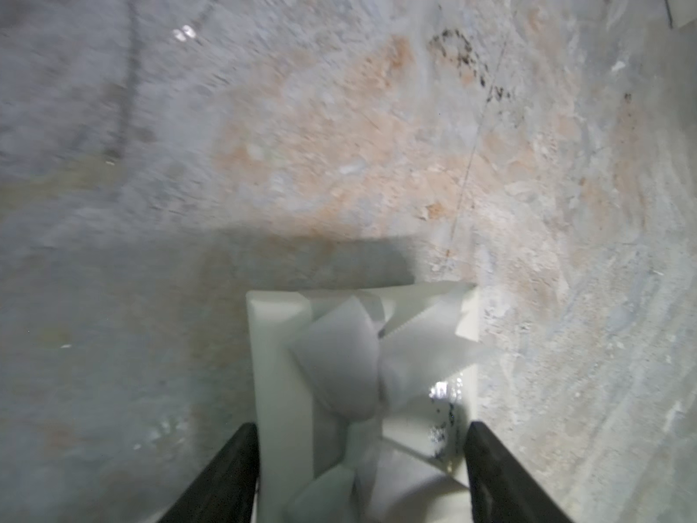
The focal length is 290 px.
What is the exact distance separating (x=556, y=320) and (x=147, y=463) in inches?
7.40

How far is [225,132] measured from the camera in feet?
0.348

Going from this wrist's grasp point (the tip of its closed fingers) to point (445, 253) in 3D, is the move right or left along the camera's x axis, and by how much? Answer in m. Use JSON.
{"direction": "right", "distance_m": 0.040}

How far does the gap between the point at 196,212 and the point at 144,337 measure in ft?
0.141

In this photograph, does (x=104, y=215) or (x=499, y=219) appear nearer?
(x=104, y=215)

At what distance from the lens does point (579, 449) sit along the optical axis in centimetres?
15.7

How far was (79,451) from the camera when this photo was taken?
0.315ft

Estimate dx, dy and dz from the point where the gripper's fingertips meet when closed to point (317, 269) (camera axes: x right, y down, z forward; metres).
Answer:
(-0.016, -0.049, 0.021)

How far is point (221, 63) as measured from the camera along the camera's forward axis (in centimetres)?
10.5

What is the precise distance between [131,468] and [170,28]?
0.138 m

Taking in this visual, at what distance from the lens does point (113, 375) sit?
98 mm

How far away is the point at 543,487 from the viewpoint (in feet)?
0.492

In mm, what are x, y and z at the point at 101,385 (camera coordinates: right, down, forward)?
(-80, 38, 97)

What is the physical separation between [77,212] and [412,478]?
4.93 inches

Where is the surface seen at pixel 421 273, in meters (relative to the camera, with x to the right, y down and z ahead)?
(0.032, 0.005, 0.128)

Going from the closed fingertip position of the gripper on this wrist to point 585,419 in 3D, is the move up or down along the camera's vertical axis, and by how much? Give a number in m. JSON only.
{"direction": "down", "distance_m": 0.031}

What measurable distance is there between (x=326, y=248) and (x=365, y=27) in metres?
0.084

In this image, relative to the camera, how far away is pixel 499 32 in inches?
5.37

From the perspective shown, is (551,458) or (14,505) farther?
(551,458)

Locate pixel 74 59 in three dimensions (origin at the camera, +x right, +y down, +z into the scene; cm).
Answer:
(-8.4, -5.8, 9.4)

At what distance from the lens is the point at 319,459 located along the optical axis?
0.261 ft

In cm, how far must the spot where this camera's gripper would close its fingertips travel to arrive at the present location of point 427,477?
2.4

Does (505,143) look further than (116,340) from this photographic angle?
Yes

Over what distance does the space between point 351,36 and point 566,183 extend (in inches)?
4.96

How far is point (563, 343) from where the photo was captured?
0.152 metres
